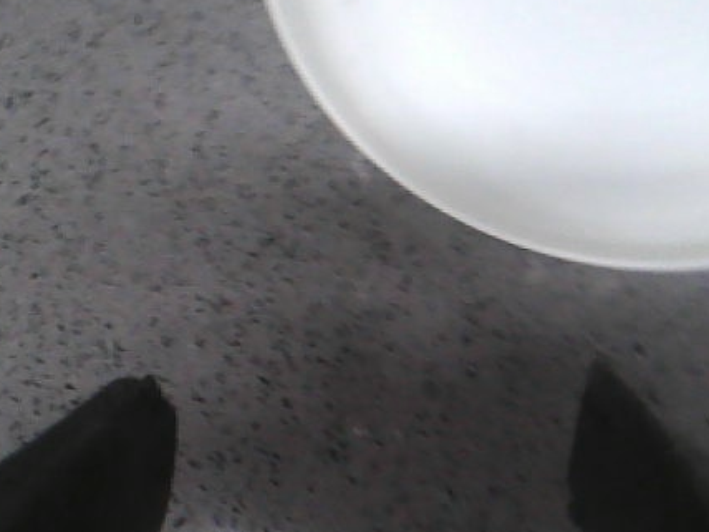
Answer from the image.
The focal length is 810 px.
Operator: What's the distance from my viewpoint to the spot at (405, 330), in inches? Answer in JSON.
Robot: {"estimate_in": 8.0}
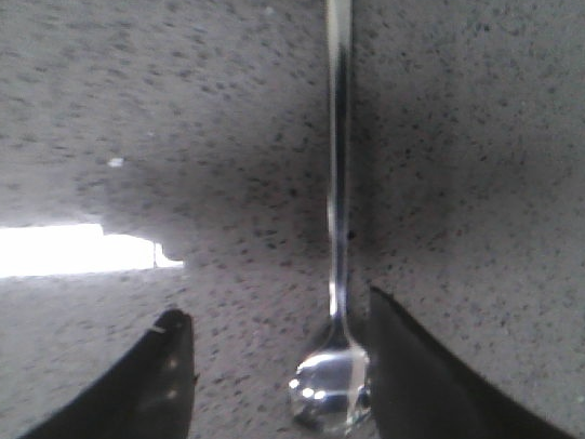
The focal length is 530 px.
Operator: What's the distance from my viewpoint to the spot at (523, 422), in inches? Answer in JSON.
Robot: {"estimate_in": 2.9}
